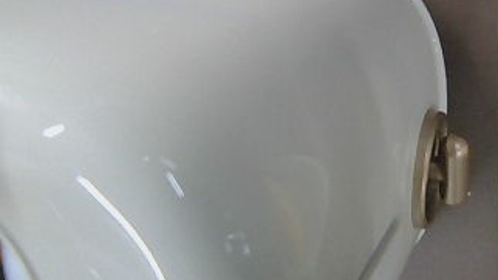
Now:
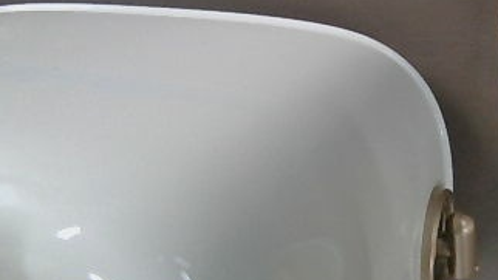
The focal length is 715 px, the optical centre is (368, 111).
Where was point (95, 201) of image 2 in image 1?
[73, 99]
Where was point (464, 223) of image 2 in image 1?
[458, 146]
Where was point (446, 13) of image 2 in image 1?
out of view
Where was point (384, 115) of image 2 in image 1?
[379, 32]
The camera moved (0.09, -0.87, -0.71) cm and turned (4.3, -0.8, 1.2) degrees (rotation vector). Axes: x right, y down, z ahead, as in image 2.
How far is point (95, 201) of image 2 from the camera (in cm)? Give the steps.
Same point in image 1: (73, 99)
Lens distortion: small
With the camera's turn undone = (73, 99) rotated by (-4.3, 0.8, -1.2) degrees = (84, 159)
Parallax in y = 159 - 201 = -42 px
Pixels from centre = 159 - 111 = 48 px
Depth = (focal length · move down - pixels from centre · move ahead) / parallax = (715 · (-0.87) - 48 · (-0.71)) / (-42) = (-622.05 - (-34.08)) / (-42) = -587.97 / (-42) = 14.0 cm
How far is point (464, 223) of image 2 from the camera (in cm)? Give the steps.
Same point in image 1: (458, 146)
Lens distortion: small
With the camera's turn undone = (458, 146) rotated by (-4.3, 0.8, -1.2) degrees = (470, 198)
Parallax in y = 198 - 223 = -25 px
Pixels from centre = 198 - 111 = 87 px
Depth = (focal length · move down - pixels from centre · move ahead) / parallax = (715 · (-0.87) - 87 · (-0.71)) / (-25) = (-622.05 - (-61.77)) / (-25) = -560.28 / (-25) = 22.4 cm
